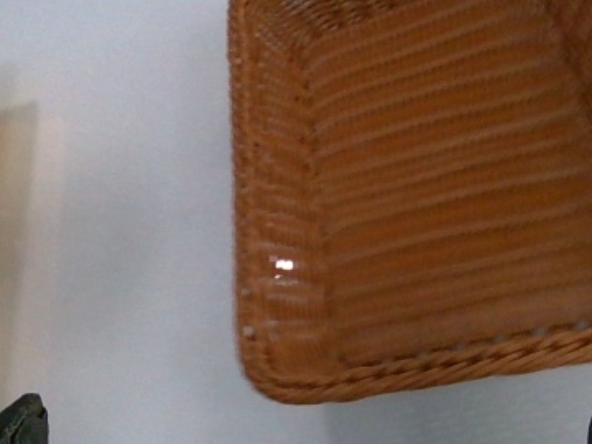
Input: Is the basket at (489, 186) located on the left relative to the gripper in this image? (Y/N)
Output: N.
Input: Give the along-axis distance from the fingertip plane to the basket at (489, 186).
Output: 0.299 m.
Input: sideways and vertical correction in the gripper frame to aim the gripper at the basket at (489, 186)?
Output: Right: 0.129 m, then down: 0.088 m.
